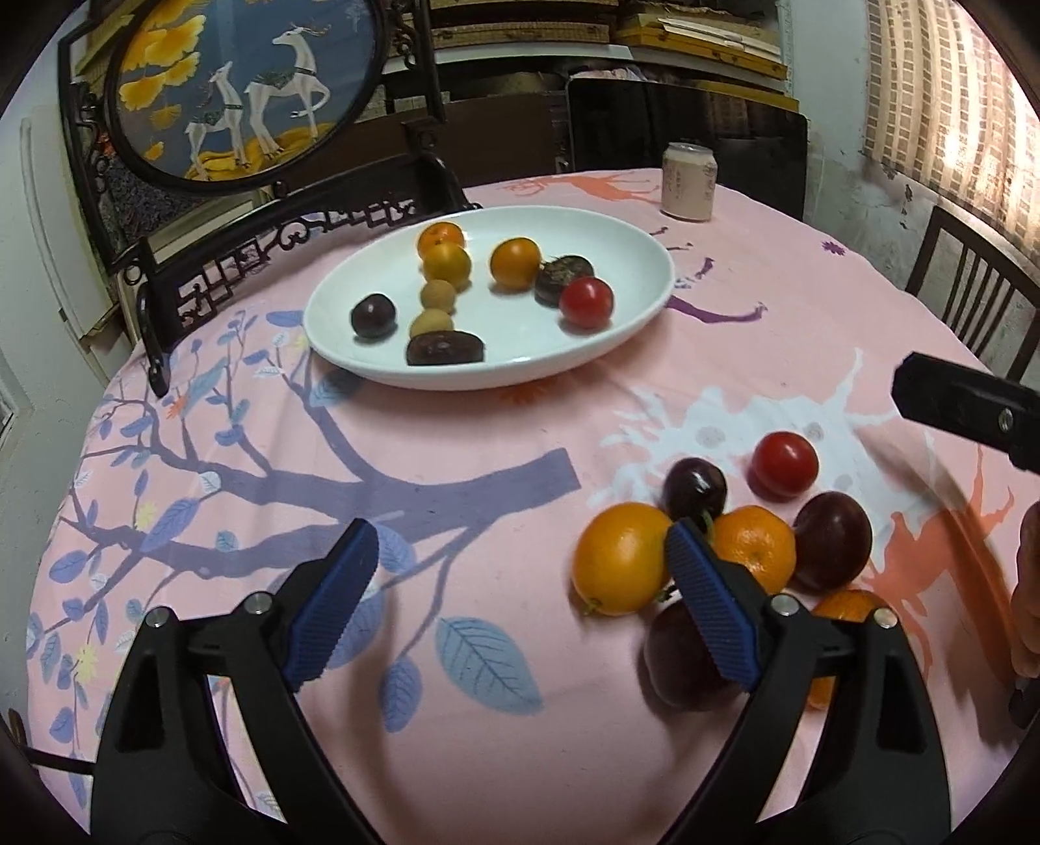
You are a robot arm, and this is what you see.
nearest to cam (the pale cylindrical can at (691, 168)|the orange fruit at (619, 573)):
the orange fruit
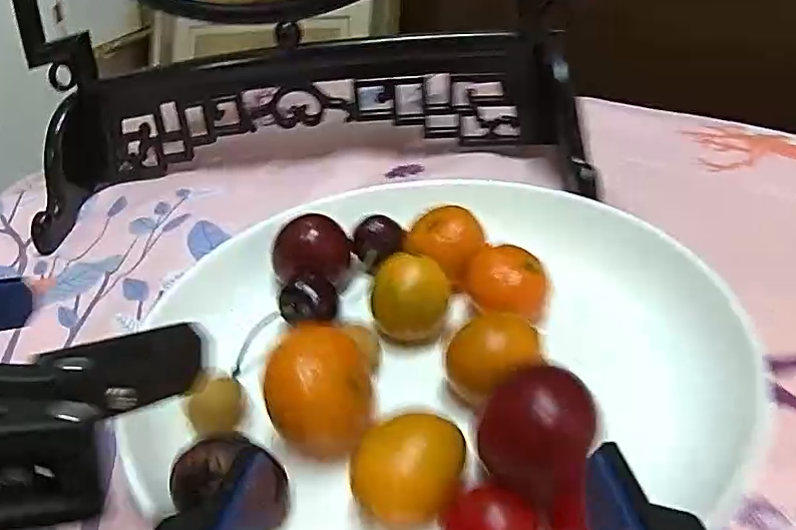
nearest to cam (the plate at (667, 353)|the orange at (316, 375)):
the orange
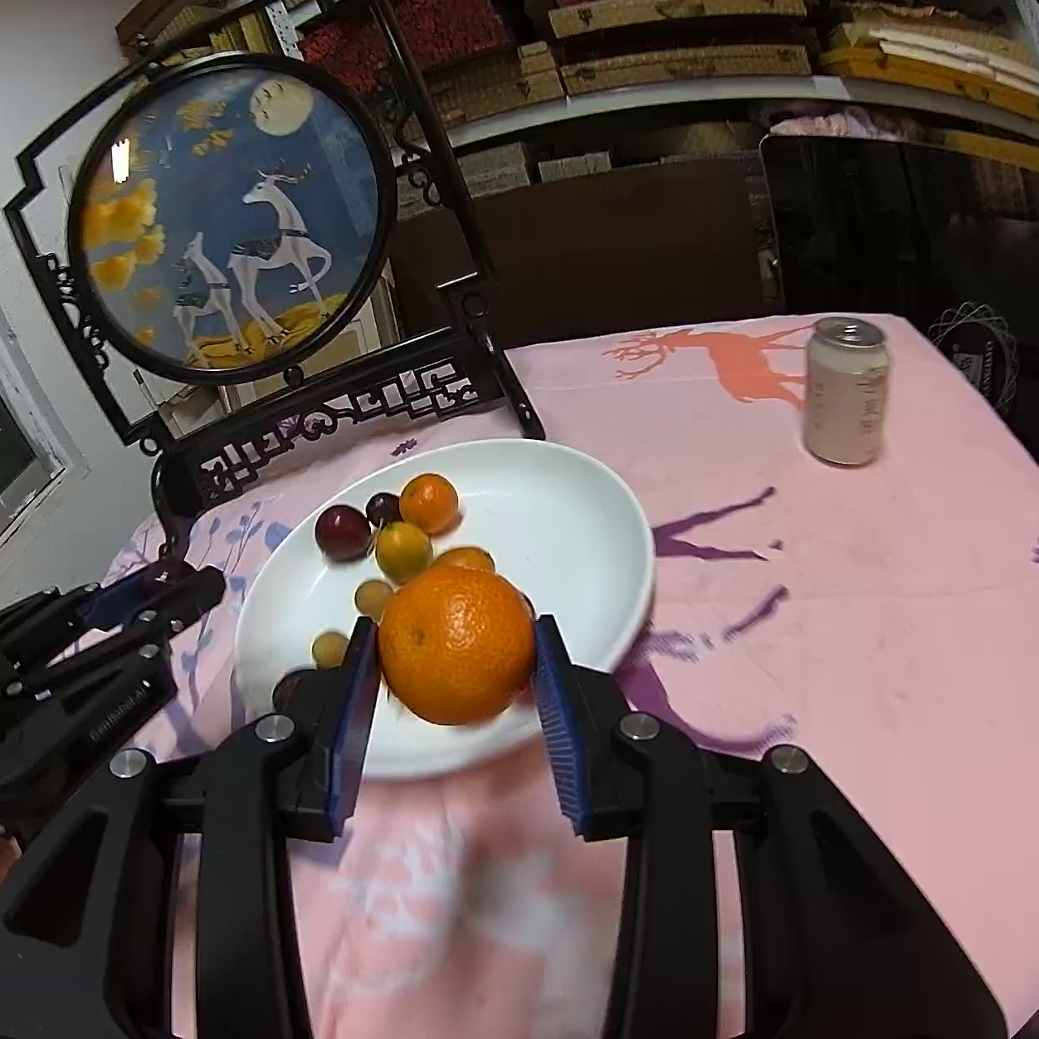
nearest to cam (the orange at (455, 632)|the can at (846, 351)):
the orange
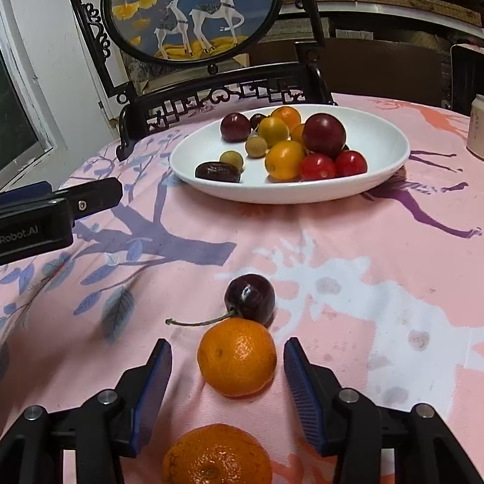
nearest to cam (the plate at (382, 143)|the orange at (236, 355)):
the orange
